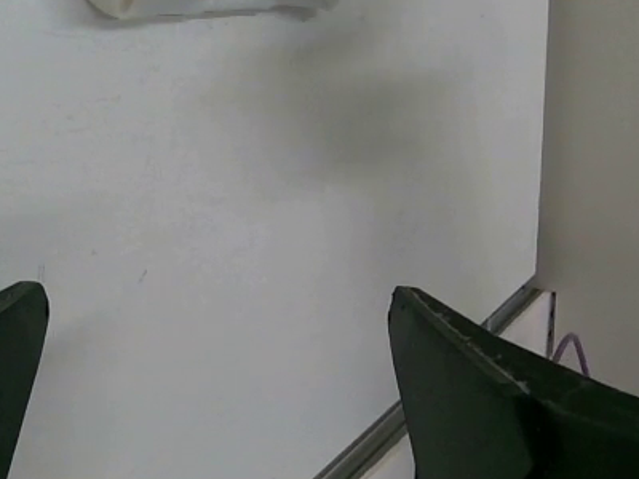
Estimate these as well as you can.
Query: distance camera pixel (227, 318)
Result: 32.8 centimetres
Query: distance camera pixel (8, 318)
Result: 12.1 centimetres
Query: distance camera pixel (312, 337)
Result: 39.9 centimetres
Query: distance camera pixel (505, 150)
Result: 64.7 centimetres
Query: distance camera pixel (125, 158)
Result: 25.6 centimetres
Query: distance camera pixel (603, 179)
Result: 77.5 centimetres
